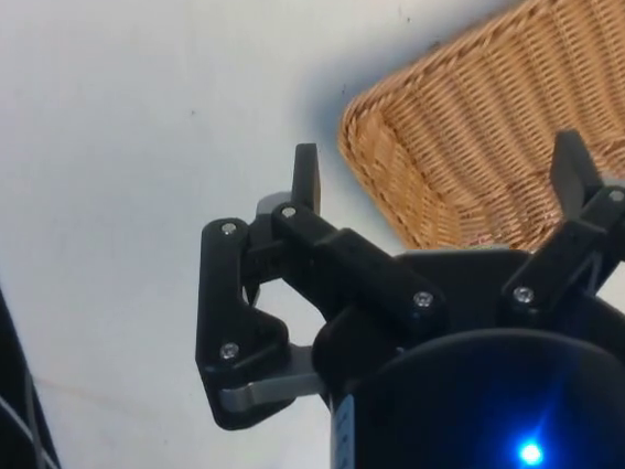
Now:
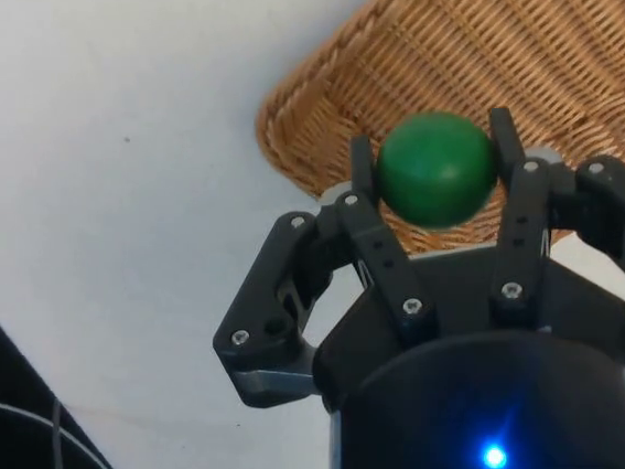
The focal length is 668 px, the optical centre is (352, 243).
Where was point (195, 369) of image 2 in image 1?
[173, 334]
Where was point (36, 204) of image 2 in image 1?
[83, 156]
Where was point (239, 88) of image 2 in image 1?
[305, 89]
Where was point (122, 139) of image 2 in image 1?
[189, 112]
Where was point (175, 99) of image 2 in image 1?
[248, 87]
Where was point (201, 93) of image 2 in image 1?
[272, 86]
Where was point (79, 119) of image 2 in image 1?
[157, 88]
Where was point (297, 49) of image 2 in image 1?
[363, 66]
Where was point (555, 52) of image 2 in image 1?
[554, 108]
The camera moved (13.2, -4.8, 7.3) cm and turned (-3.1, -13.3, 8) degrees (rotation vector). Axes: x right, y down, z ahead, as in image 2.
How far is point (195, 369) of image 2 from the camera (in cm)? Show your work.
Match in image 1: (173, 334)
Lens distortion: small
Without the rotation = (173, 334) rotated by (3.1, 13.3, -8) degrees = (344, 308)
Shift in x = 344 - 195 = 149 px
Pixels from centre = 344 - 352 = -8 px
Depth = (focal length * move right - pixels from centre * move ahead) / shift = (668 * 13.2 - (-8) * 7.3) / 149 = (8817.6 - (-58.4)) / 149 = 8876 / 149 = 59.6 cm
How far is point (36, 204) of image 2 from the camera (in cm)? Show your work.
Match in image 1: (83, 156)
Lens distortion: small
Without the rotation = (83, 156) rotated by (3.1, 13.3, -8) degrees = (238, 151)
Shift in x = 238 - 36 = 202 px
Pixels from centre = 238 - 352 = -114 px
Depth = (focal length * move right - pixels from centre * move ahead) / shift = (668 * 13.2 - (-114) * 7.3) / 202 = (8817.6 - (-832.2)) / 202 = 9649.8 / 202 = 47.8 cm
